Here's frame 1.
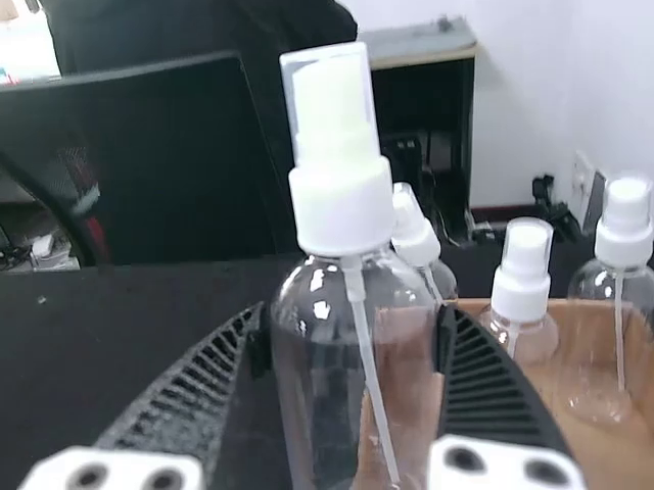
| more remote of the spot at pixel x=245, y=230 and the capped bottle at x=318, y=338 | The spot at pixel x=245, y=230 |
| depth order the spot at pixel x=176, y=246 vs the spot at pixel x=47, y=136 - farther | The spot at pixel x=176, y=246 |
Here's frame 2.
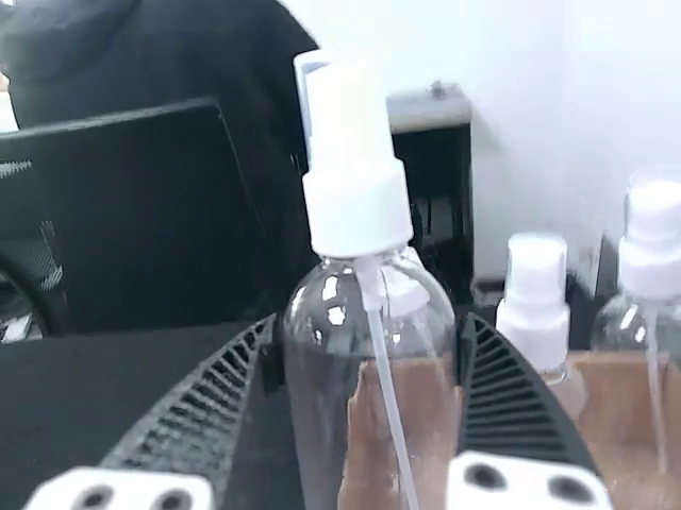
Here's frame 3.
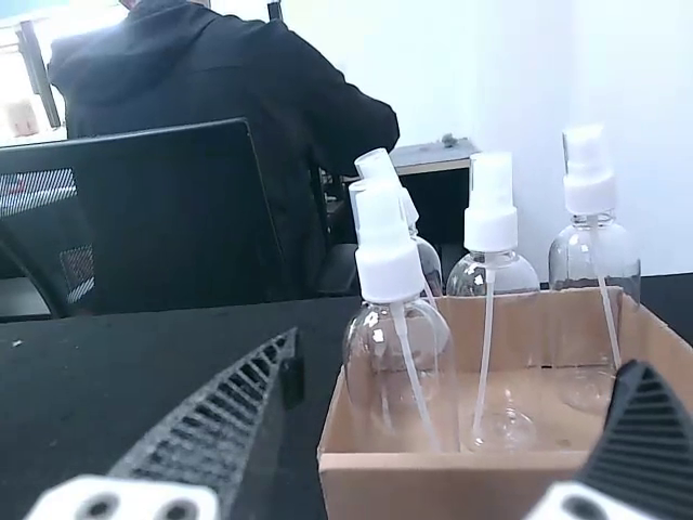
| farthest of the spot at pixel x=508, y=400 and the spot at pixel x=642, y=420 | The spot at pixel x=508, y=400 |
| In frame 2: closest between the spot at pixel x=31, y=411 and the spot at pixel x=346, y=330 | The spot at pixel x=346, y=330 |
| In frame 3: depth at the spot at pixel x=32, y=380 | 14.0 inches |
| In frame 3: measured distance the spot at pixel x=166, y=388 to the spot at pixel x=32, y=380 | 4.6 inches |
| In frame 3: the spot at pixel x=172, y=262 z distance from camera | 27.2 inches |
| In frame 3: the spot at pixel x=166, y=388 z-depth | 12.6 inches |
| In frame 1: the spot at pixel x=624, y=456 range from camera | 10.0 inches |
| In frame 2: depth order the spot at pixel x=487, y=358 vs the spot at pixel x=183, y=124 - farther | The spot at pixel x=183, y=124 |
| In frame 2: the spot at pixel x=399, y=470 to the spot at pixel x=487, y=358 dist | 1.6 inches |
